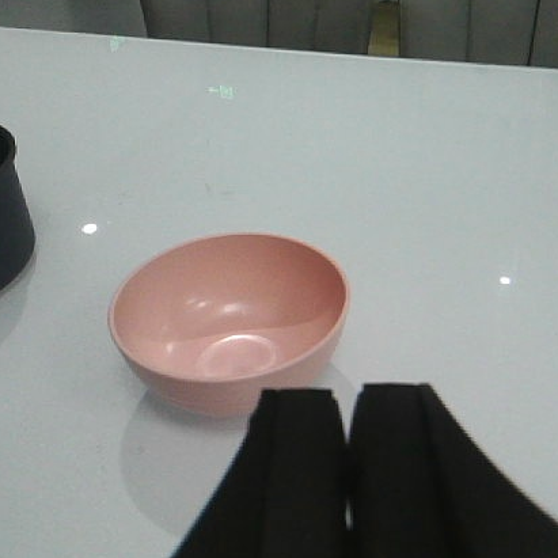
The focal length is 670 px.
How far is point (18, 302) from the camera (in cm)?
47.4
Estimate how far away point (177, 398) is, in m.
0.352
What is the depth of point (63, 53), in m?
0.921
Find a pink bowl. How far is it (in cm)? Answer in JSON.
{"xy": [231, 317], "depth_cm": 43.7}
